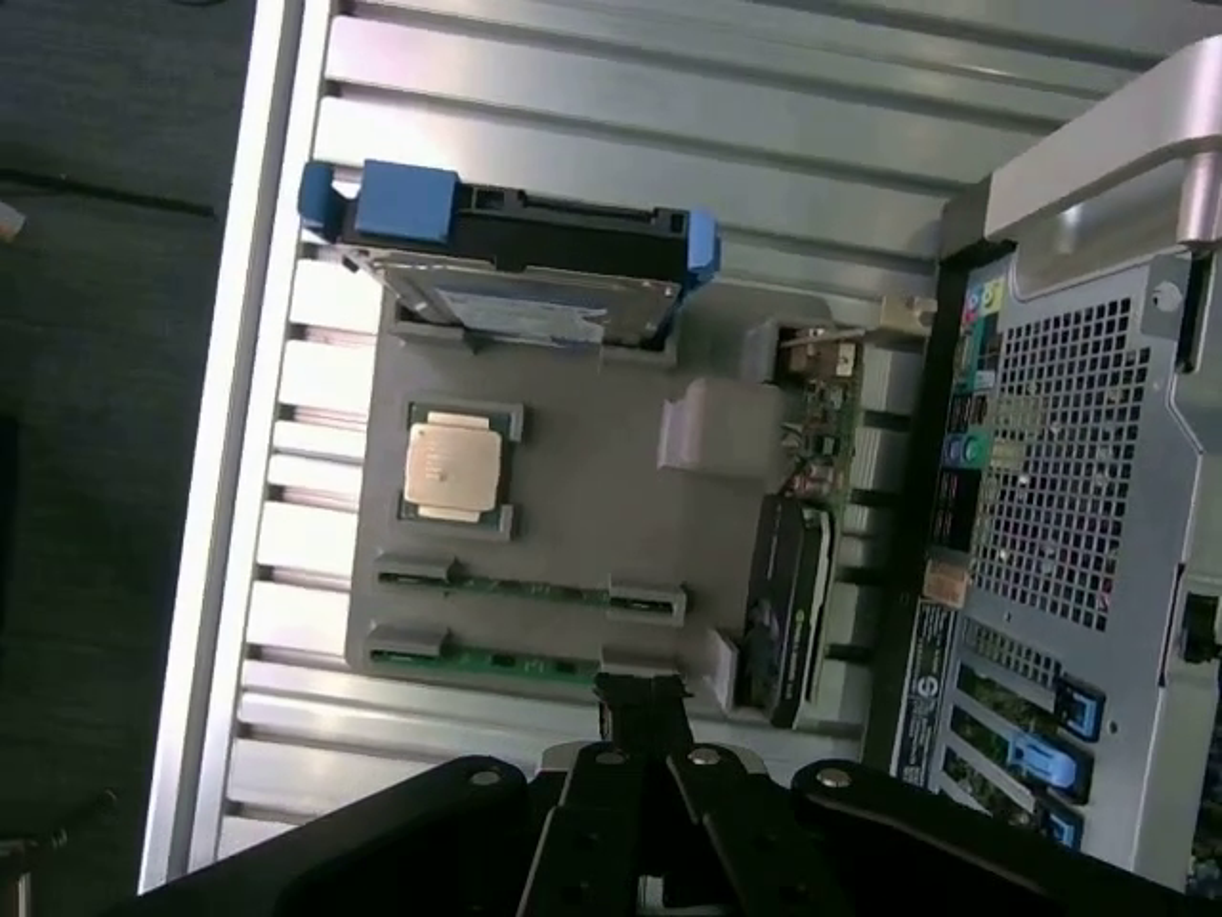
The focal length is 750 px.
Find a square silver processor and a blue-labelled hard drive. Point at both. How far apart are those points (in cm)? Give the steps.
Square silver processor: at (451, 469), depth: about 34.9 cm
Blue-labelled hard drive: at (485, 258), depth: about 21.5 cm
Gap across the image: about 7.1 cm
Depth gap = 34.9 - 21.5 = 13.4 cm
Total distance = sqrt(gap across the image^2 + depth gap^2) = sqrt(7.1^2 + 13.4^2) = 15.2 cm
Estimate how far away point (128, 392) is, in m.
1.193
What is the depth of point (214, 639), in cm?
37.6
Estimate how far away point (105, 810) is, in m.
1.187
